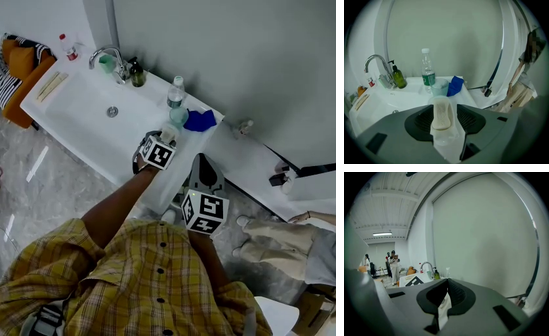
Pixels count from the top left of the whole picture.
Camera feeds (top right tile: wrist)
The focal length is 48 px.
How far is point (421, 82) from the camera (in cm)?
33.0
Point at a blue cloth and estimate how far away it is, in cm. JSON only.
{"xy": [456, 84], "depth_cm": 30.4}
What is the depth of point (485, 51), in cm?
45.0
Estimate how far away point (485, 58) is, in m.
0.499
